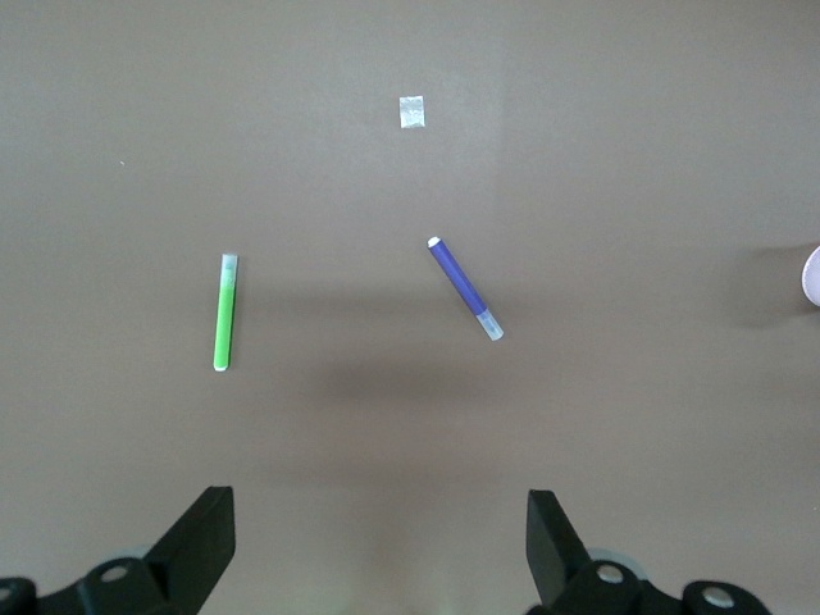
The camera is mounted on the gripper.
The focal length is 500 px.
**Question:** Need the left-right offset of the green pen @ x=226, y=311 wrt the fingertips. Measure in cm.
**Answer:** 19.7 centimeters to the left.

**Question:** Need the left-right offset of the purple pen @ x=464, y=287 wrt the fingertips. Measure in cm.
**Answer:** 6.4 centimeters to the right.

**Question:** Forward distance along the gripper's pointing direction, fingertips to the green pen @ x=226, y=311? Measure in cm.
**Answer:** Around 38.4 centimeters.

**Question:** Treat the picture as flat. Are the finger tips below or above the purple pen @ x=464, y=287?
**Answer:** Below.

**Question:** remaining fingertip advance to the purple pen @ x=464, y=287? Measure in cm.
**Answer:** Around 37.8 centimeters.

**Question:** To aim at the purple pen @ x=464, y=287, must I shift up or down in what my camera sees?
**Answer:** Up.

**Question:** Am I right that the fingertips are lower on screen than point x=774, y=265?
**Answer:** Yes.

